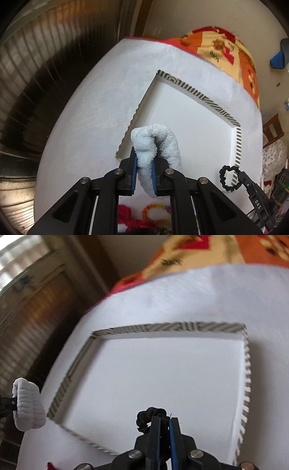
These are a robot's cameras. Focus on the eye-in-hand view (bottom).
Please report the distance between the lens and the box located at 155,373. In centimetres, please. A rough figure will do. Maybe 27 cm.
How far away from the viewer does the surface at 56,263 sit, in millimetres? Around 512 mm.
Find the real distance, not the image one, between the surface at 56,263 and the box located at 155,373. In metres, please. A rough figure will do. Approximately 0.60 m.
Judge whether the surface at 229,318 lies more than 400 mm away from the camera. No
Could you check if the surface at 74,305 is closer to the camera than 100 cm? Yes
